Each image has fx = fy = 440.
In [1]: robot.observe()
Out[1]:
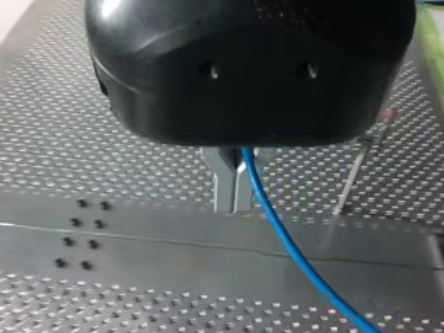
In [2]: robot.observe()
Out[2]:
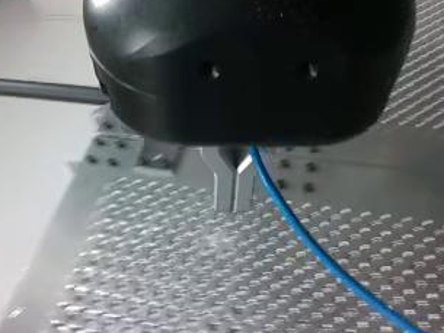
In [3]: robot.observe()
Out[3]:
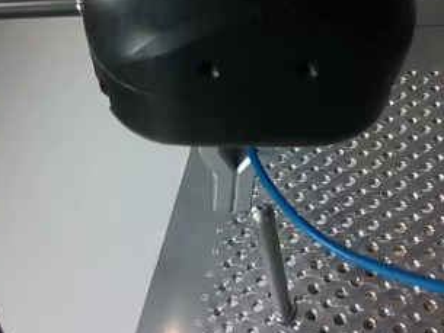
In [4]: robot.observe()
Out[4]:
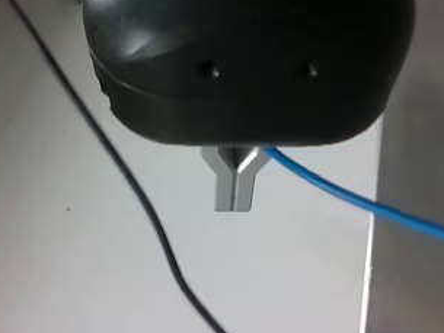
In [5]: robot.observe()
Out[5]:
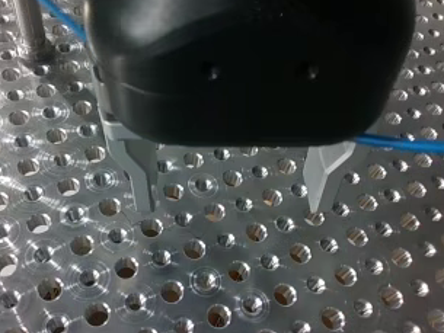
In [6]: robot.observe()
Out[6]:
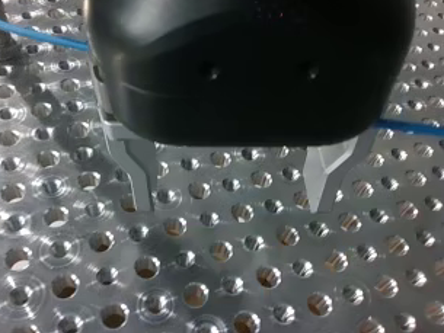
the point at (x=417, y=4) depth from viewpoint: 304 millimetres
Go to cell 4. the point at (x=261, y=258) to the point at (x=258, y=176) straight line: 60 millimetres
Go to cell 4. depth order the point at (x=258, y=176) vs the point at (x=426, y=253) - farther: the point at (x=258, y=176)
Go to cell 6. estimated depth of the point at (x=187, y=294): 155 millimetres
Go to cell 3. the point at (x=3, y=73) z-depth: 599 millimetres
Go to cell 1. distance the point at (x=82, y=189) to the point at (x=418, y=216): 445 millimetres
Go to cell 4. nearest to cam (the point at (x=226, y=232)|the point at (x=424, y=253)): the point at (x=424, y=253)
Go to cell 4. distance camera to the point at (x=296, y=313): 231 millimetres
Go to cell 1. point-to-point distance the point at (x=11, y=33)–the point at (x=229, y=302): 691 millimetres
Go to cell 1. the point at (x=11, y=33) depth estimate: 850 millimetres
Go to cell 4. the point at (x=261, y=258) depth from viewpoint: 257 millimetres
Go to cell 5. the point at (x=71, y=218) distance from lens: 179 millimetres
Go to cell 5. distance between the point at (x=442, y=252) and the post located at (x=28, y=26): 216 millimetres
